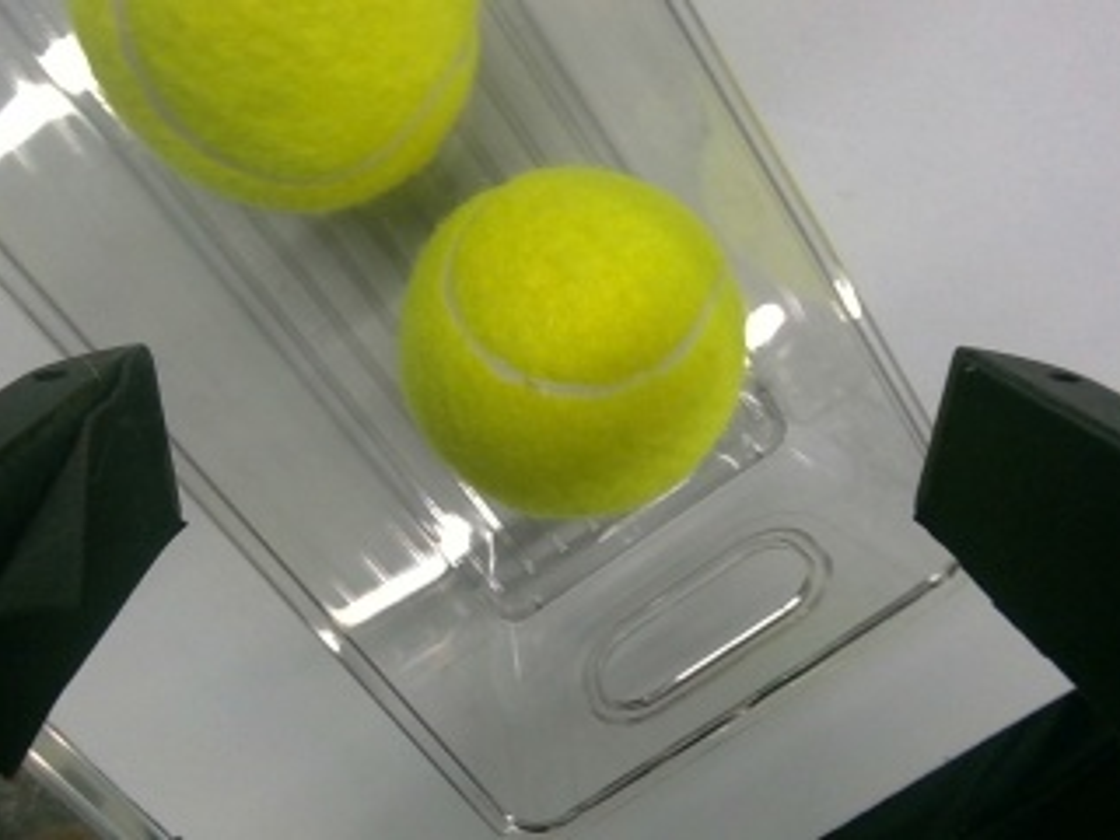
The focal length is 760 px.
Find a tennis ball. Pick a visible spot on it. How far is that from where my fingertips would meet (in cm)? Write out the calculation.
Where the fingertips would meet: pixel (548, 387), depth ~ 10.8 cm
Tennis ball: pixel (572, 344), depth ~ 11.4 cm
Ahead = object depth - fingertip depth = 11.4 - 10.8 = 0.6 cm
Right of the fingertips ~ 0.4 cm
Down from the fingertips ~ -0.7 cm
Distance = sqrt(ahead**2 + right**2 + down**2) = sqrt(0.6**2 + 0.4**2 + (-0.7)**2) = 1.0 cm
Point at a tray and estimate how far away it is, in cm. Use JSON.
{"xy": [561, 649], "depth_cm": 20.9}
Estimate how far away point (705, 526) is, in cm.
20.3
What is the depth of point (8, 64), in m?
0.16
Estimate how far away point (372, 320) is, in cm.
18.2
